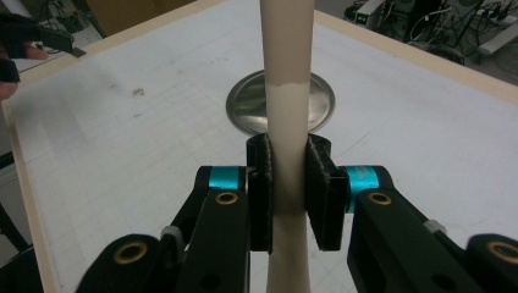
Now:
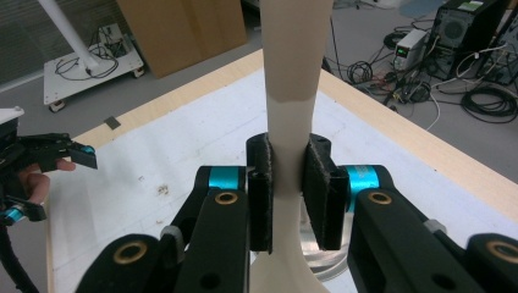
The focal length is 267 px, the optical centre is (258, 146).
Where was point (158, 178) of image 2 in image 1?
[131, 84]
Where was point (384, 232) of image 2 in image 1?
on the gripper
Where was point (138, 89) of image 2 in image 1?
hidden
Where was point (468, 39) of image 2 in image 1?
[419, 3]
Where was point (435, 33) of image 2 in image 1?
[390, 0]
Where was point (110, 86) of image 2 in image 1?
hidden
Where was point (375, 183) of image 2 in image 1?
on the gripper
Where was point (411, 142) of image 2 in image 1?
[372, 42]
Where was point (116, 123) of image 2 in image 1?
[81, 52]
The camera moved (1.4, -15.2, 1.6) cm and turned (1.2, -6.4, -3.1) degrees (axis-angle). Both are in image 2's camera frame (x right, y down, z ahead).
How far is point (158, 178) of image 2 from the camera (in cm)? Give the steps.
Same point in image 1: (131, 84)
Lens distortion: small
Corrected for the turn = (131, 84) rotated by (-1.2, 6.4, 3.1) degrees = (169, 87)
Disparity in y = 87 - 178 = -91 px
Pixels from centre = 87 - 146 = -59 px
Depth = (focal length * move down - pixels from centre * move ahead) / disparity = (267 * (-15.2) - (-59) * 1.6) / (-91) = (-4058.4 - (-94.4)) / (-91) = -3964 / (-91) = 43.6 cm
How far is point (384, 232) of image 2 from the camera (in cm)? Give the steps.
Same point in image 1: it moves with the camera, so can't triangulate
Depth ~ 5.5 cm
